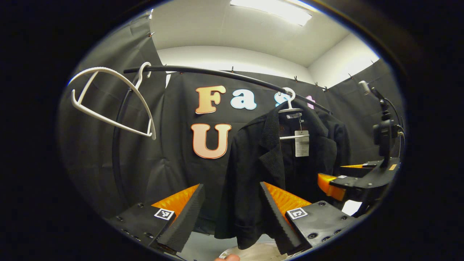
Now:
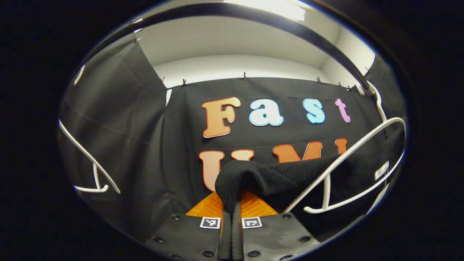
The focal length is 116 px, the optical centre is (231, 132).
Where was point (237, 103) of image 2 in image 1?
[223, 91]
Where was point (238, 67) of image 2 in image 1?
[230, 59]
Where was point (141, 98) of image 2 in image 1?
[149, 81]
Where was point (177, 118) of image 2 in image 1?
[174, 98]
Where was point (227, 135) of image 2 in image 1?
[213, 113]
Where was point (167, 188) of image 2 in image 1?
[163, 154]
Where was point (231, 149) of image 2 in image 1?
[215, 123]
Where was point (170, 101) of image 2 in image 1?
[169, 84]
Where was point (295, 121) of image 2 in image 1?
[265, 108]
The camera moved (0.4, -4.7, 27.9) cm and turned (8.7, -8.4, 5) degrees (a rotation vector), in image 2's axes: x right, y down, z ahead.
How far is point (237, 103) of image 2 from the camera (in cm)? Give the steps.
Same point in image 1: (223, 91)
Lens distortion: too large to triangulate
Depth by eye: about 80.4 cm
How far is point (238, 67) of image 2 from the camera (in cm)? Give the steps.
Same point in image 1: (230, 59)
Lens distortion: too large to triangulate
Depth by eye: about 140.8 cm
